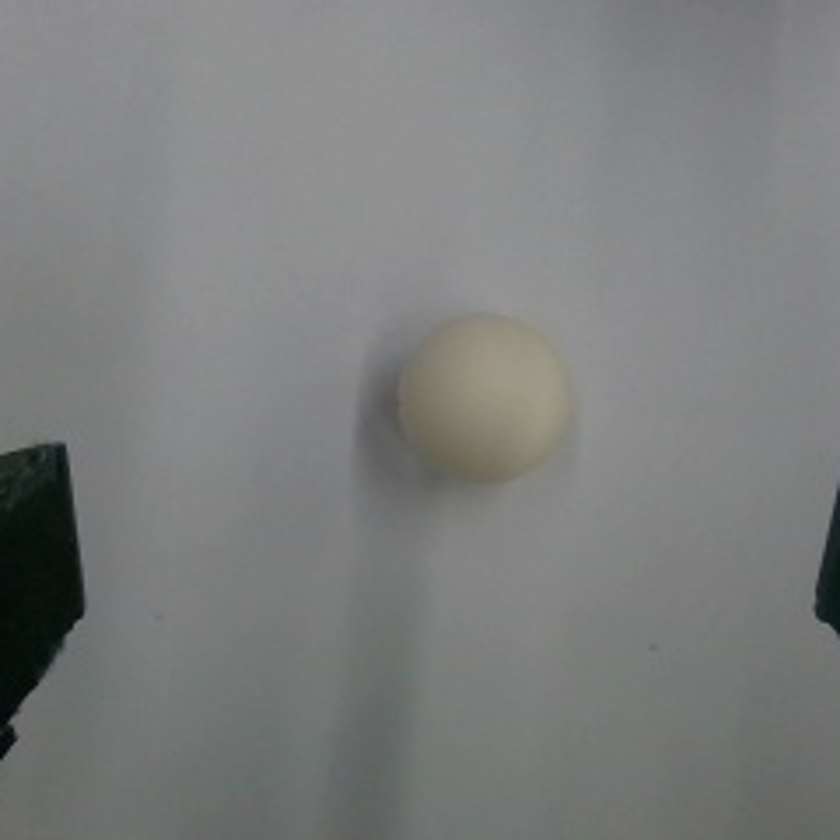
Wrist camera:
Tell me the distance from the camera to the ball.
0.167 metres from the camera.
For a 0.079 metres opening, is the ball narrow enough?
yep
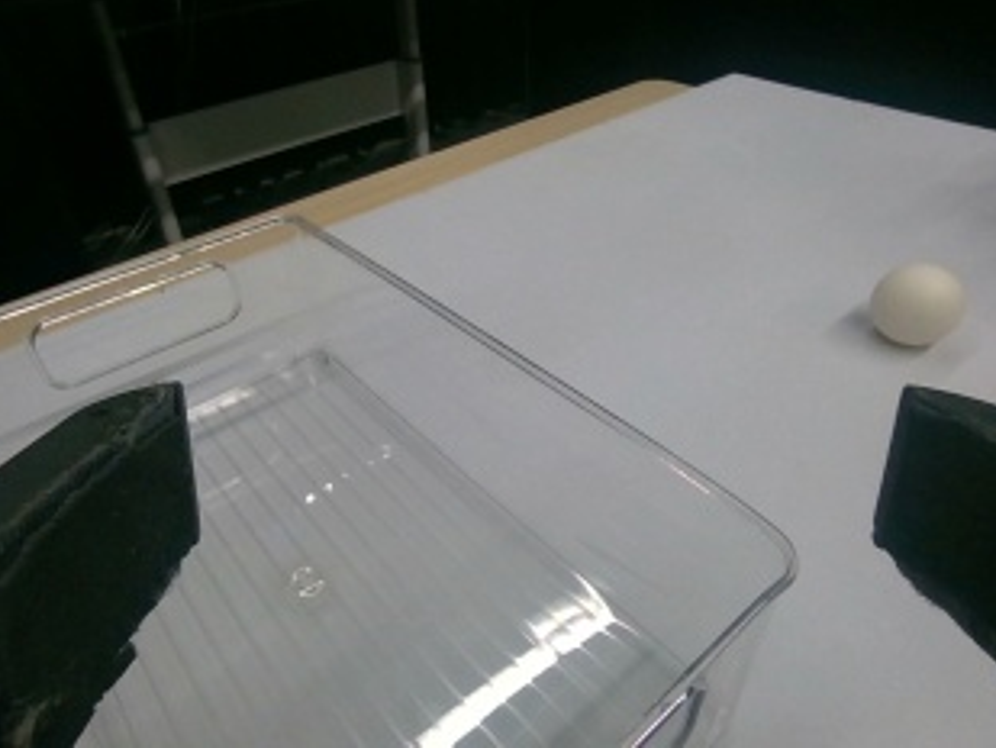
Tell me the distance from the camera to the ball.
0.330 metres from the camera.
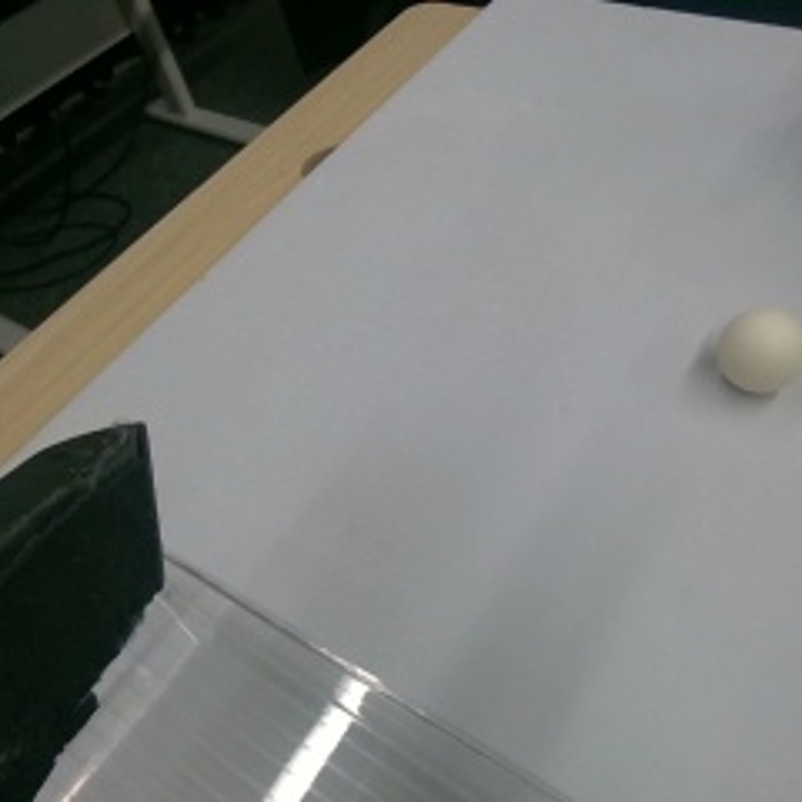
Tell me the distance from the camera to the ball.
0.327 metres from the camera.
